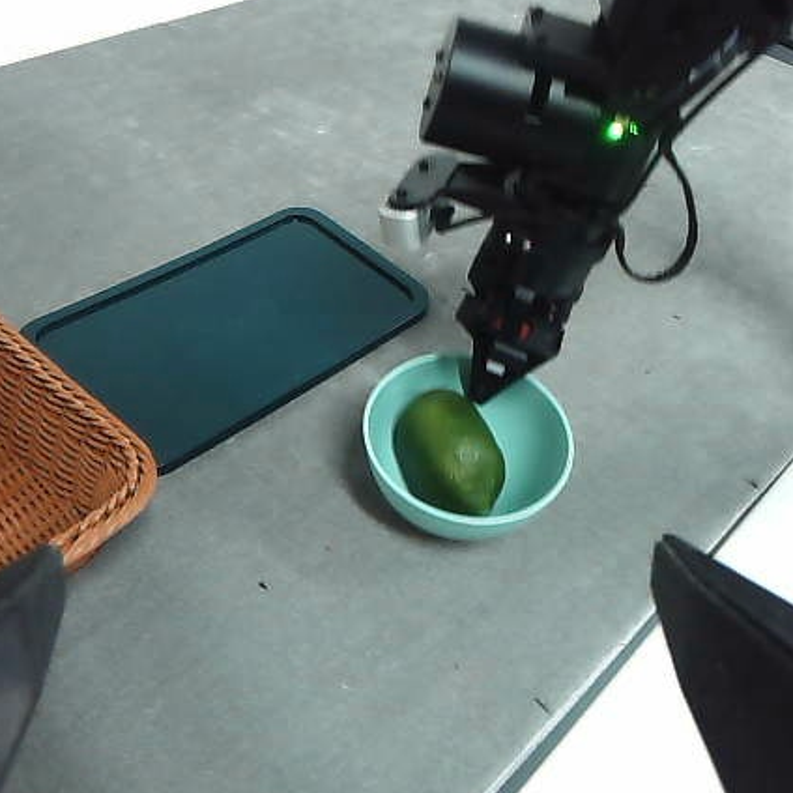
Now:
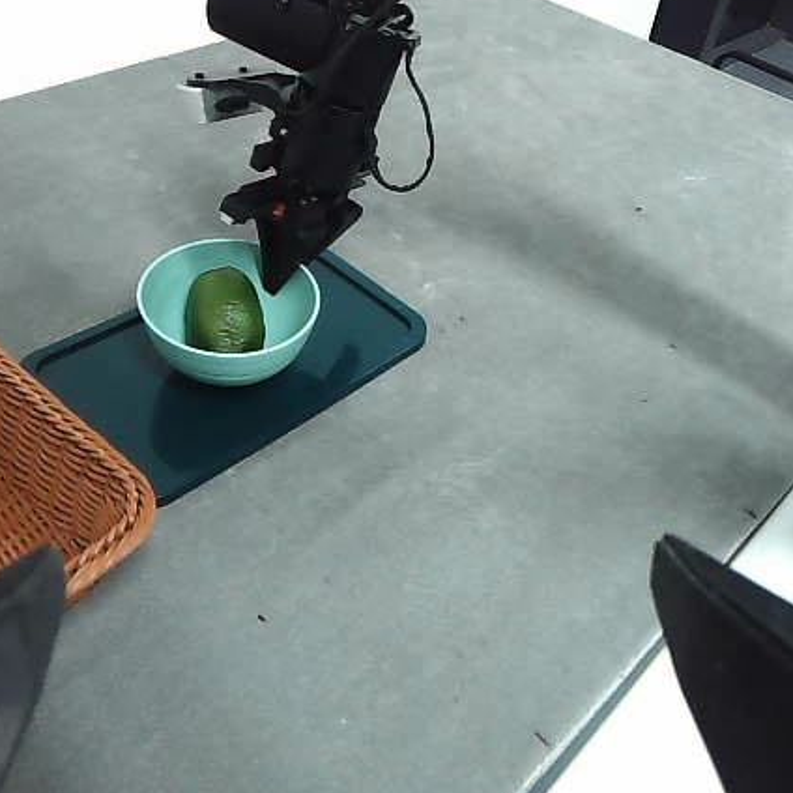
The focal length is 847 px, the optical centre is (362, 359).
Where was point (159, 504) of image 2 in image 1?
[161, 472]
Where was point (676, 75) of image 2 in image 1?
hidden
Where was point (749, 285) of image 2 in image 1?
[753, 255]
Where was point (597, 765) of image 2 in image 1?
[596, 731]
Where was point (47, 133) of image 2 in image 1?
[45, 100]
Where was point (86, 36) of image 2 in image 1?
[84, 1]
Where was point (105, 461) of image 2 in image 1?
[106, 429]
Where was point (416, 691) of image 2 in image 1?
[416, 657]
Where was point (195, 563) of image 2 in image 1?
[196, 531]
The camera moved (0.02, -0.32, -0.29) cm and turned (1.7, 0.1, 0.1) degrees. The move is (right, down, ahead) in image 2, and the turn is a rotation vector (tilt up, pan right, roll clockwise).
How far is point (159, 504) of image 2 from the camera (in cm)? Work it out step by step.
In image 1: (161, 472)
Lens distortion: small
With the camera's turn undone = (161, 472) rotated by (-1.7, -0.1, -0.1) degrees = (159, 498)
Disparity in y = 498 − 504 = -6 px, too small to triangulate
Depth ≈ 51.5 cm
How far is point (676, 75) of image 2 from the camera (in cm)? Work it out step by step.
In image 1: hidden, so can't triangulate
Depth ≈ 104.5 cm
